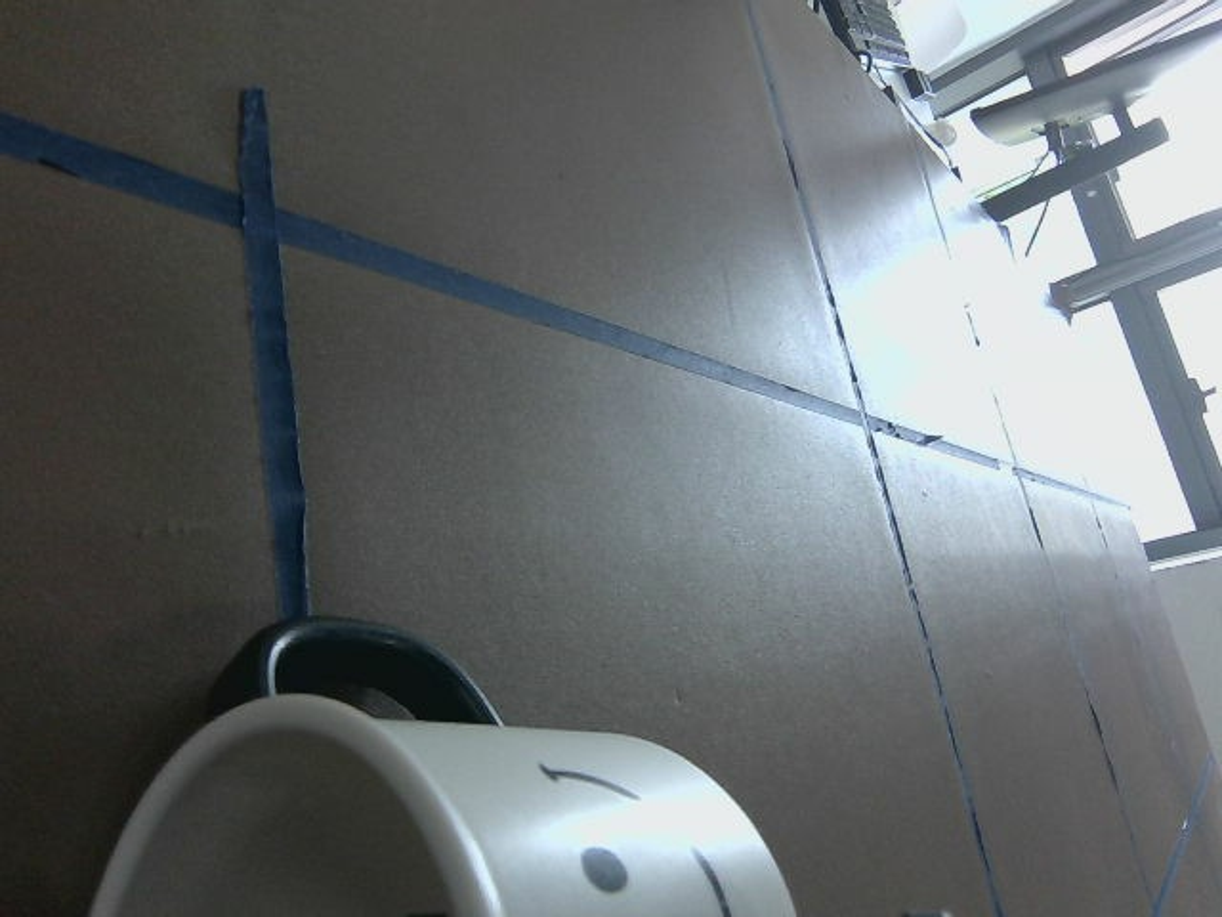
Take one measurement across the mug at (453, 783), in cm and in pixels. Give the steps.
Real span ~ 9.7 cm
Endpoints: (153, 783), (716, 783)
Span in the image = 716 - 153 = 563 px
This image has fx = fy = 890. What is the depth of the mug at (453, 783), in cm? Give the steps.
Depth = focal length * real span / span in the image = 890 * 9.7 / 563 = 15.3 cm
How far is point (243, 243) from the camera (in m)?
0.218
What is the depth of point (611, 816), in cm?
13.2
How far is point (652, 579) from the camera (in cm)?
31.2
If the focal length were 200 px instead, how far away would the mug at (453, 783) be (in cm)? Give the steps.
Depth = focal length * real span / span in the image = 200 * 9.7 / 563 = 3.4 cm
